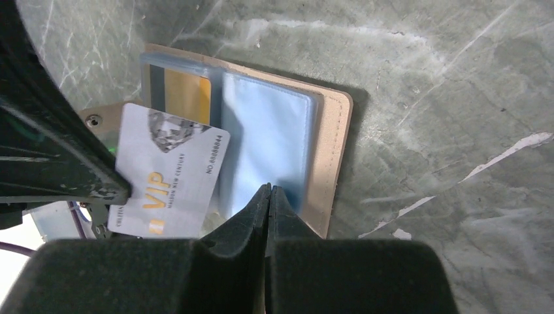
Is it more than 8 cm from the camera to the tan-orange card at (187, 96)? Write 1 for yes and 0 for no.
1
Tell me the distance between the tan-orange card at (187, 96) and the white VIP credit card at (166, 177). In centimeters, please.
The vector from the tan-orange card at (187, 96) to the white VIP credit card at (166, 177) has a length of 4.8 cm.
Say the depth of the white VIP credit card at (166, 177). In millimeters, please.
Looking through the camera, the white VIP credit card at (166, 177) is about 163 mm away.
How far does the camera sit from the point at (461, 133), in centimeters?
In this image, the depth of the point at (461, 133) is roughly 10.0 cm.
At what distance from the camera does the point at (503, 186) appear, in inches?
Along the camera's viewing axis, the point at (503, 186) is 3.8 in out.
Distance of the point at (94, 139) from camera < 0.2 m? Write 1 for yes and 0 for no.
1
